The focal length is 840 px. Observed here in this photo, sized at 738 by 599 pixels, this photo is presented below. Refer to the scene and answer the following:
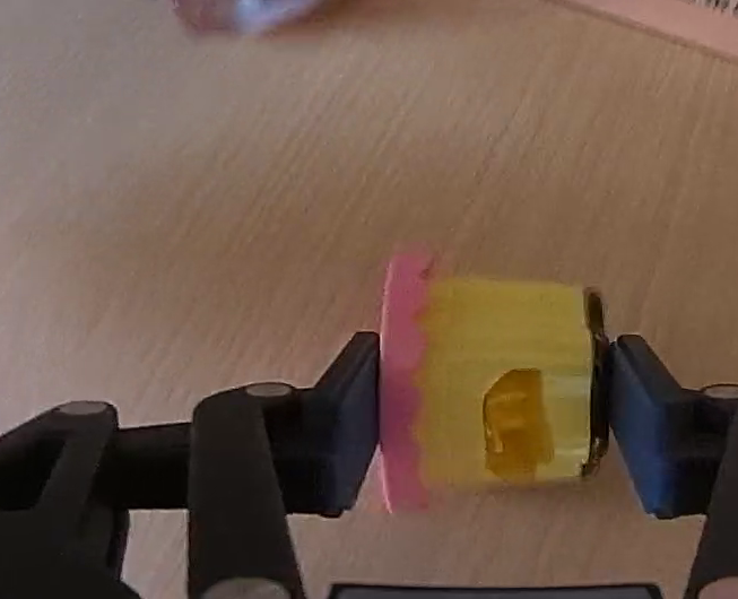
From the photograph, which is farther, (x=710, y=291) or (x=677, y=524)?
(x=710, y=291)

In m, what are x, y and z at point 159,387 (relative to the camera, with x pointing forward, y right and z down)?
(0.207, -0.053, 0.023)

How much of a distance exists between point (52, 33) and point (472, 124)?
155 millimetres

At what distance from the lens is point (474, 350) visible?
121 mm

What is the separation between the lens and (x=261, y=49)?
0.262 metres

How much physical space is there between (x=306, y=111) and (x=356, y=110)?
0.015 meters

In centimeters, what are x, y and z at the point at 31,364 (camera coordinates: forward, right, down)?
(21.3, -9.0, 2.0)

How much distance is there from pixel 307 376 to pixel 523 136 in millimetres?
94

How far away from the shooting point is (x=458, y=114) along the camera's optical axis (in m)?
0.243

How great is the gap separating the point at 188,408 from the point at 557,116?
0.438 ft

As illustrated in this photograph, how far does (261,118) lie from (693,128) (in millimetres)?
130

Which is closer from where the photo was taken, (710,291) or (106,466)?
(106,466)

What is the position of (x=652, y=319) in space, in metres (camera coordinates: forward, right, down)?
(0.206, 0.071, 0.006)

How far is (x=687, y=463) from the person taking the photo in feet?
0.299

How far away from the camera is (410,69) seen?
253mm

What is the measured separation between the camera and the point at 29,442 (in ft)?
0.273

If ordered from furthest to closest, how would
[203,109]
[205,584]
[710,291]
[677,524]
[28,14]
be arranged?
[28,14]
[203,109]
[710,291]
[677,524]
[205,584]

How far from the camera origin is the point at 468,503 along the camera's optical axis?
0.618ft

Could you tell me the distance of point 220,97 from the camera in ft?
0.829

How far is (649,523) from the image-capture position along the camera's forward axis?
18.1 centimetres

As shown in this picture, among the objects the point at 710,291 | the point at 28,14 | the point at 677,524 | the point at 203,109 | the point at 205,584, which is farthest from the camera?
the point at 28,14

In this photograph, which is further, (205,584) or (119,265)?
(119,265)
